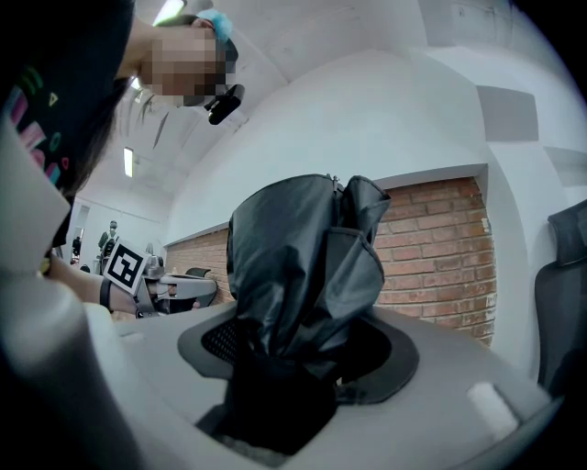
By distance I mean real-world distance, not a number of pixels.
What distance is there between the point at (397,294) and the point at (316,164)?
about 2.2 feet
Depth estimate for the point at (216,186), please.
about 4.3 feet
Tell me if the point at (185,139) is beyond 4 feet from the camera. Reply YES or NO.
YES
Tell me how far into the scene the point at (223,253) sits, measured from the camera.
about 4.0 feet
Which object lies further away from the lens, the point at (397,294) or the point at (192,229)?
the point at (192,229)
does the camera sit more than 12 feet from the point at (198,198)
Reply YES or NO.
NO
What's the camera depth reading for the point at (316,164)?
about 2.1 feet
